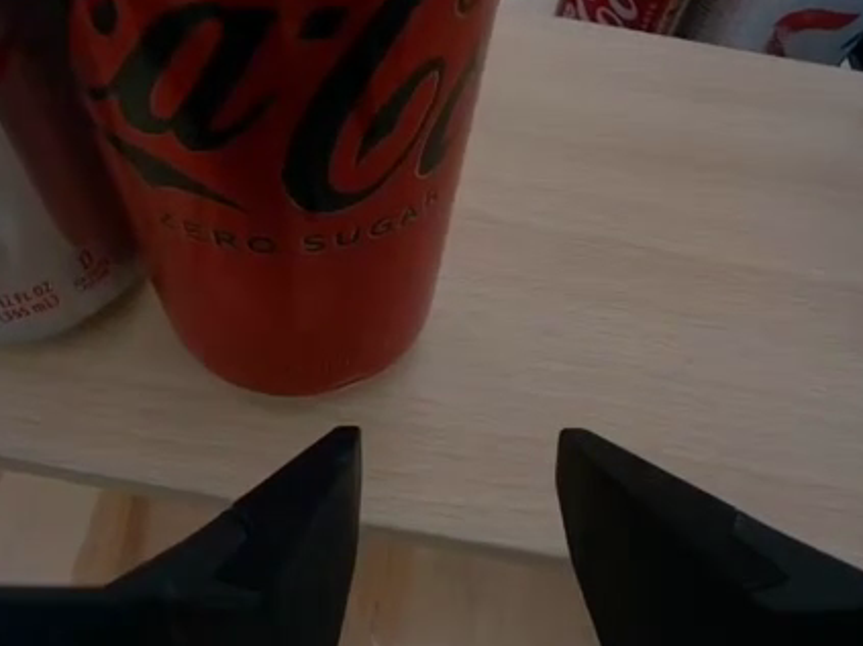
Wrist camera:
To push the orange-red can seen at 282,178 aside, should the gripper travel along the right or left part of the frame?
left
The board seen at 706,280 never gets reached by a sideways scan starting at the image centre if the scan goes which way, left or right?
left
